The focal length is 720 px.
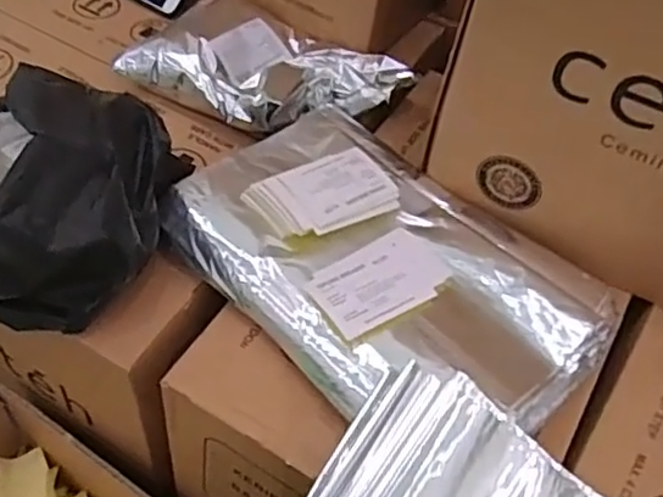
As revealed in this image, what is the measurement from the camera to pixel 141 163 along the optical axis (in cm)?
53.1

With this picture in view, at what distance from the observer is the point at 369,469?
0.44m

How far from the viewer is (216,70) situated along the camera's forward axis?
666mm

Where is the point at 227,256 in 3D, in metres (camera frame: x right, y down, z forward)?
(-0.081, 0.006, 0.540)

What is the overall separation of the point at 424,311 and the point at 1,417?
46.7 centimetres

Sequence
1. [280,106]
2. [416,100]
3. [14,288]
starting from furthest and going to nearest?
[416,100], [280,106], [14,288]

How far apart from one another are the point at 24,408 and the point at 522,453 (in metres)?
0.50

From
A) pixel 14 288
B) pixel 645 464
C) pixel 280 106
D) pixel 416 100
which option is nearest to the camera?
pixel 14 288

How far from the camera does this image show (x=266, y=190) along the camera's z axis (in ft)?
1.85

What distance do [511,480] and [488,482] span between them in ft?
0.05

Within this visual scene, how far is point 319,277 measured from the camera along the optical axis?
0.52 m

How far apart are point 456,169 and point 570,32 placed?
0.516ft

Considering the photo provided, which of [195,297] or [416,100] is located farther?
[416,100]

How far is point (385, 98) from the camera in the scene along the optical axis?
0.68 m

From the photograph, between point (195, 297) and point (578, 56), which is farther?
point (195, 297)

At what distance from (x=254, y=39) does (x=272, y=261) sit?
11.16 inches

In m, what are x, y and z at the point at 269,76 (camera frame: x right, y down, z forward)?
(-0.058, -0.158, 0.649)

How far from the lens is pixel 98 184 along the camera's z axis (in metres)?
0.48

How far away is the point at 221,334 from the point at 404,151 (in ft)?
0.88

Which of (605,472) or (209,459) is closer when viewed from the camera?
(605,472)

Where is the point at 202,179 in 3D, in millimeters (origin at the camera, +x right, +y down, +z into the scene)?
(-107, -56, 577)

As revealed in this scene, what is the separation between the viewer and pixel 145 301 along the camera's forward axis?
0.56 meters

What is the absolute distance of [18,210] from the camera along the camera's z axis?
0.45 metres
